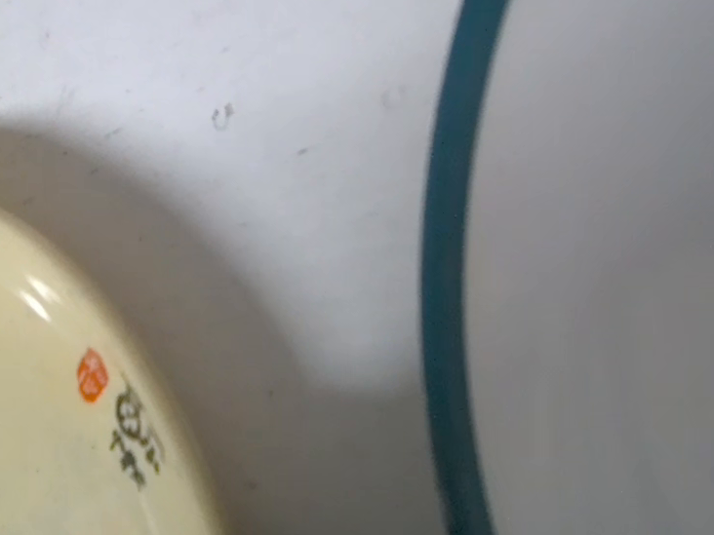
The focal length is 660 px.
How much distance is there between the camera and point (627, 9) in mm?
80

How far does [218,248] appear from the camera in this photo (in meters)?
0.10

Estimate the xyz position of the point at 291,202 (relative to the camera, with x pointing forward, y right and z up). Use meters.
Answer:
(0.096, -0.010, 0.009)

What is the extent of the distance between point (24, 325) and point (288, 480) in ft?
0.17

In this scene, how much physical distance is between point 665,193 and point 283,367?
53 mm

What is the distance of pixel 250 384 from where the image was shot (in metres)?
0.10

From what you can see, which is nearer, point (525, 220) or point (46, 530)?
point (525, 220)

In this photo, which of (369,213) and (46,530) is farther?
(46,530)

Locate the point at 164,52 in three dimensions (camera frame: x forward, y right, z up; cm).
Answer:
(10.3, -3.2, 3.3)

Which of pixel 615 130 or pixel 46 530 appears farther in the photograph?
pixel 46 530

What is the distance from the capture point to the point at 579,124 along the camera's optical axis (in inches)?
3.25

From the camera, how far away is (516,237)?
0.09 metres

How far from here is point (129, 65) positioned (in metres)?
0.11

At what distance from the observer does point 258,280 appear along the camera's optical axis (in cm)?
9.9

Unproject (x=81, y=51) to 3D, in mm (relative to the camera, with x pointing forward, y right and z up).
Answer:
(110, -50, 36)

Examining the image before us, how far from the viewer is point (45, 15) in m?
0.11

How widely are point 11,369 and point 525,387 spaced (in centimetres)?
8.7

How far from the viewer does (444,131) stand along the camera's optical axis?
0.09 meters

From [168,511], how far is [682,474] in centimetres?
6.9
